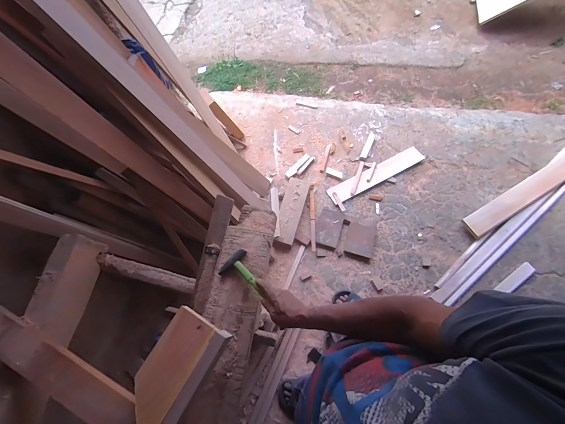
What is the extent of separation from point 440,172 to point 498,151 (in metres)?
0.360

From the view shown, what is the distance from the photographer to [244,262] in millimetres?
741

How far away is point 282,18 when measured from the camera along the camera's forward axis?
228.3cm

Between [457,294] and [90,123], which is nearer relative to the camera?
[90,123]

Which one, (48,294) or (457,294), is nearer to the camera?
(48,294)

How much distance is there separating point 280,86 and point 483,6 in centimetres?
163.5

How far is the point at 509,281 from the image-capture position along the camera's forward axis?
4.412ft

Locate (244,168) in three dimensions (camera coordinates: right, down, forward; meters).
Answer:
(-0.200, -0.228, 1.427)

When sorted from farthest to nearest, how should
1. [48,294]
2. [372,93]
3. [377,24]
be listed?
[377,24] → [372,93] → [48,294]

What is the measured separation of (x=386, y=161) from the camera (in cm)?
161.5

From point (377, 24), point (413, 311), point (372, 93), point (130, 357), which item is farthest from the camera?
point (377, 24)

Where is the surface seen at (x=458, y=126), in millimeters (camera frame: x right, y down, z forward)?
(1072, -523, 1660)

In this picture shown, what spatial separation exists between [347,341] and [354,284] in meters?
0.939

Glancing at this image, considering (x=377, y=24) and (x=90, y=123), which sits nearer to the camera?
(x=90, y=123)

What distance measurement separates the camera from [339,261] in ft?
4.690

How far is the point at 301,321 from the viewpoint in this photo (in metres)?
0.558

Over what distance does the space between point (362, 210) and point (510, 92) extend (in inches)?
55.10

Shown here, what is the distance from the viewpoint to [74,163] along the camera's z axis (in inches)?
32.81

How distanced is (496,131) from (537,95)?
581 millimetres

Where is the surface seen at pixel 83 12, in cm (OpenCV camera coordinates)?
(-56.1, -56.1, 76.2)

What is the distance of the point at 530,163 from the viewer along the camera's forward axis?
154.7cm

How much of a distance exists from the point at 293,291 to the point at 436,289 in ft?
2.308

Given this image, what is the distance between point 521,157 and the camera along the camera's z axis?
62.51 inches
